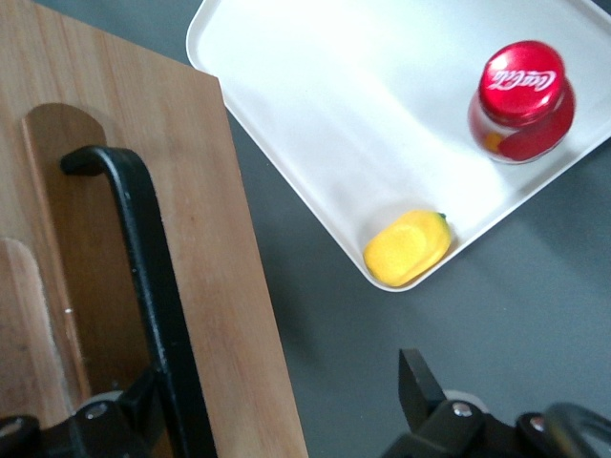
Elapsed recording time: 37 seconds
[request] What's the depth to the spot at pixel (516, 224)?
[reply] Approx. 306mm
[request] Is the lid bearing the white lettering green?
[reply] No, it is red.
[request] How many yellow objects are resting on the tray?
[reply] One
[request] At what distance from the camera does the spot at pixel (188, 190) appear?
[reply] Approx. 185mm
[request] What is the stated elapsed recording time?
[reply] 37 seconds
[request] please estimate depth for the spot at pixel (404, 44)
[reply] Approx. 327mm
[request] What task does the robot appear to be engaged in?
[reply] Possibly handling objects on a tray
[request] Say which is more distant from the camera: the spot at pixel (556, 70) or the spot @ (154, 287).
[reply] The spot at pixel (556, 70)
